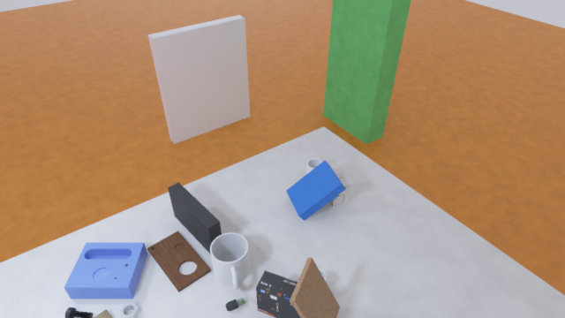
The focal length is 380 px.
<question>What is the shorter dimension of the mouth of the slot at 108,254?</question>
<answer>0.03 metres</answer>
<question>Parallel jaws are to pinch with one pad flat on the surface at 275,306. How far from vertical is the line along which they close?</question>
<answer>90 degrees</answer>
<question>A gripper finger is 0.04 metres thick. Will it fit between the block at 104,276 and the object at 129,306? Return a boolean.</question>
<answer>false</answer>
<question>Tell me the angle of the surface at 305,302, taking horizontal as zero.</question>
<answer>62 degrees</answer>
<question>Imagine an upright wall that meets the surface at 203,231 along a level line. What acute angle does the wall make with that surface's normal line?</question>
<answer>90 degrees</answer>
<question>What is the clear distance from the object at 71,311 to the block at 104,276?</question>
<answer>0.03 metres</answer>
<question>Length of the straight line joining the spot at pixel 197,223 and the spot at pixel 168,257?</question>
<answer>0.10 metres</answer>
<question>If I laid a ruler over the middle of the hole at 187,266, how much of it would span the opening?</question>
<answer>0.04 metres</answer>
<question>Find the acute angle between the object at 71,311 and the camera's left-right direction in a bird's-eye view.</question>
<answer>6 degrees</answer>
